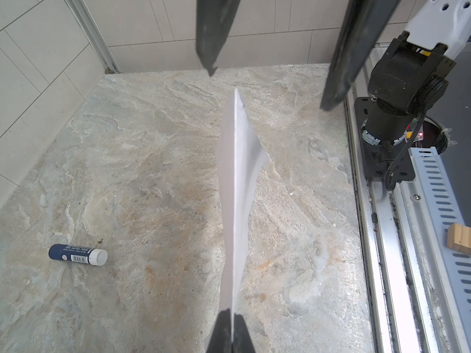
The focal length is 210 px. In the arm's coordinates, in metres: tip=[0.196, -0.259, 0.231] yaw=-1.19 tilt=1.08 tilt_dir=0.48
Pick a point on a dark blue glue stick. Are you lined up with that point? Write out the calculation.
Dark blue glue stick: pixel (69, 253)
Where the gripper would land if lowered vertically: (254, 345)
Gap right in the image ≈ -0.297 m
Gap up in the image ≈ 0.125 m
Image right, in the arm's axes = (cos(yaw), sin(yaw)) = (cos(-1.19), sin(-1.19)) = (0.372, -0.928)
Image up, in the arm's axes = (-sin(yaw), cos(yaw)) = (0.928, 0.372)
Move = gap right × image right + gap up × image up = -0.297 × (0.372, -0.928) + 0.125 × (0.928, 0.372) = (0.006, 0.322) m
New position = tip + move = (0.196, -0.259) + (0.006, 0.322) = (0.202, 0.063) m
Distance to move = √(0.006² + 0.322²) = 0.322 m
Lined up (within 0.02 m)? 0.322 ≥ 0.02, so no
